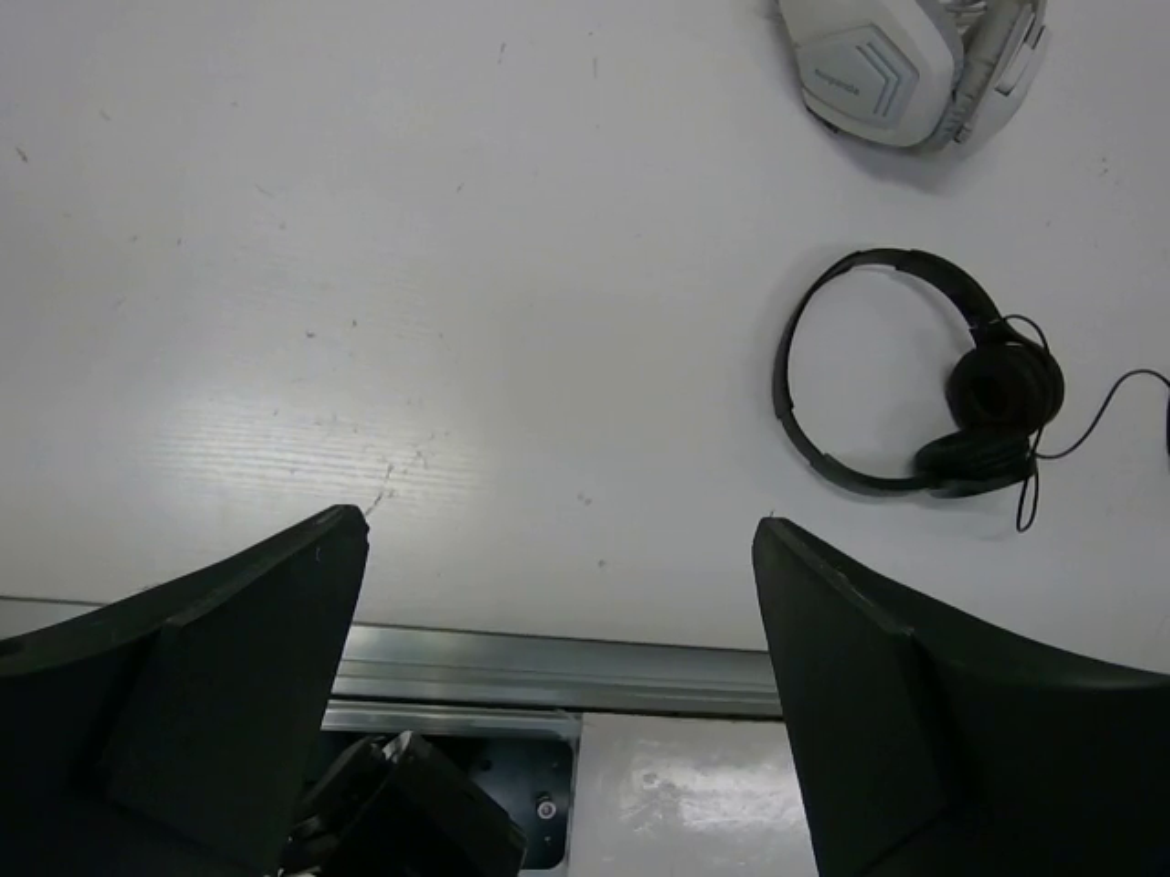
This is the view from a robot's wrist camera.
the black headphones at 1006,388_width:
18.2 cm
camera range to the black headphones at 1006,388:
46.7 cm
